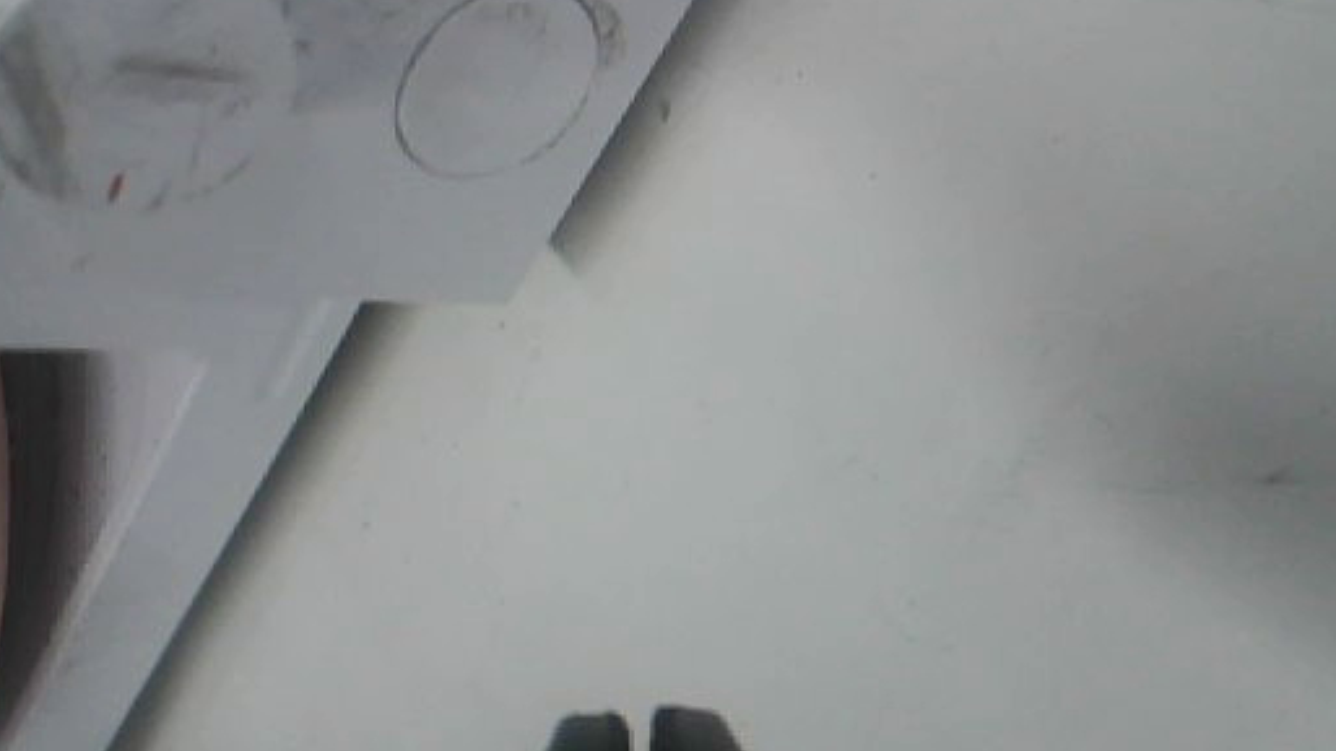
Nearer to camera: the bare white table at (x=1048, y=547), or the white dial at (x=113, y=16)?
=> white dial
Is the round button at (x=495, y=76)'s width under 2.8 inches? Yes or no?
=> Yes.
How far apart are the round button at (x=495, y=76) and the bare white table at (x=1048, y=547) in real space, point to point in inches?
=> 4.3
